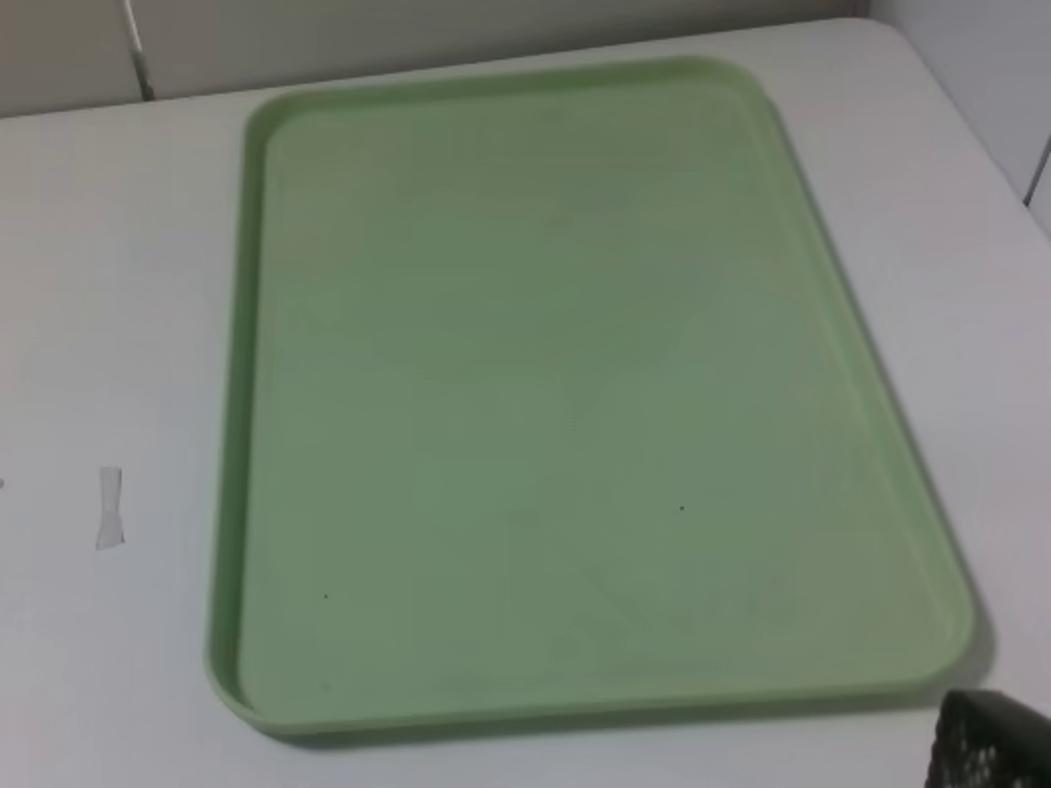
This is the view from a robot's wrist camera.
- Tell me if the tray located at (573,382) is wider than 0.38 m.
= no
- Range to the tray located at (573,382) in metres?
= 0.523
